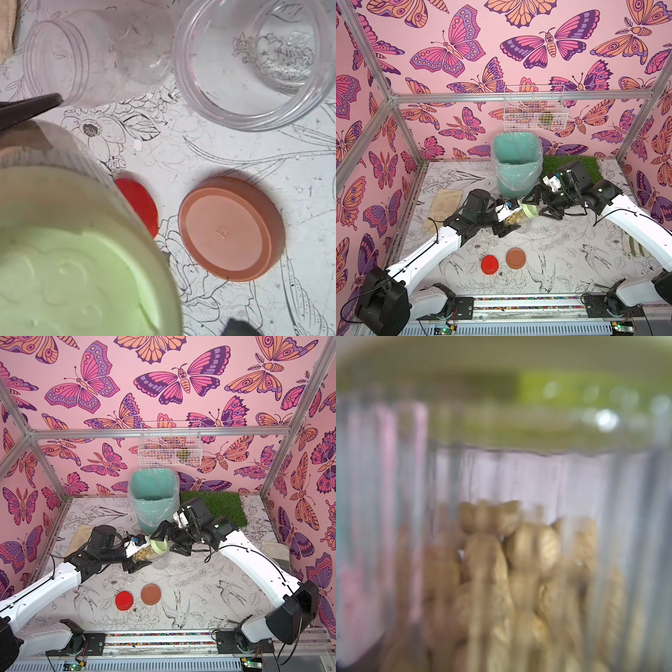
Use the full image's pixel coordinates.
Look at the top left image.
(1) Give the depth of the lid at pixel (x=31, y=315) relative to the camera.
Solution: 8.6 centimeters
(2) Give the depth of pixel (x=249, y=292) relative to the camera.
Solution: 37.1 centimeters
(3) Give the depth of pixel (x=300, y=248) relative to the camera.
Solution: 33.7 centimeters
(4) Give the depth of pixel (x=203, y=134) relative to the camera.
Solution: 35.1 centimeters
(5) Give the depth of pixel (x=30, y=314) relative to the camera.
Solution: 8.6 centimeters
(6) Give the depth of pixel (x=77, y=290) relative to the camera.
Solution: 8.8 centimeters
